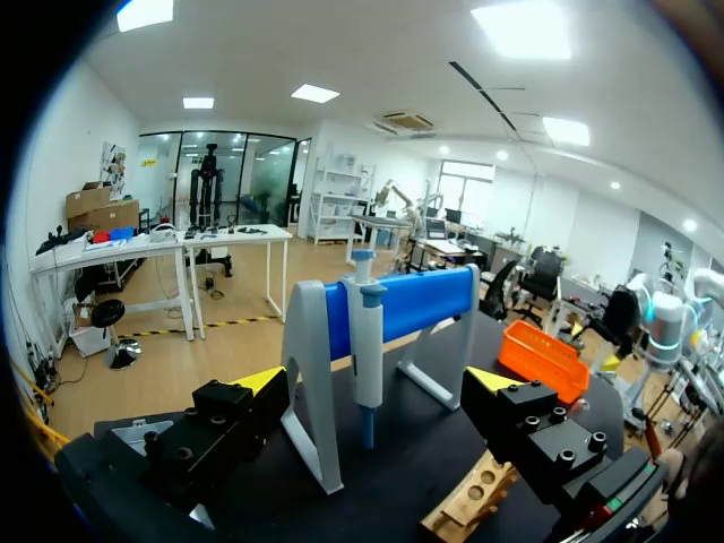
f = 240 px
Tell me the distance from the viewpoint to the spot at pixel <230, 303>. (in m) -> 1.989
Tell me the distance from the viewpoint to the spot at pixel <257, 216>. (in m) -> 5.092
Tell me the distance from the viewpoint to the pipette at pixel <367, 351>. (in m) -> 0.197
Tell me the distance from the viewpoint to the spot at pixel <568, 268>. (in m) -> 3.722
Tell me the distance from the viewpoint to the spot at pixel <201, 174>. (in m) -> 2.025
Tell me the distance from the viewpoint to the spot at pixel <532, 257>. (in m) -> 2.287
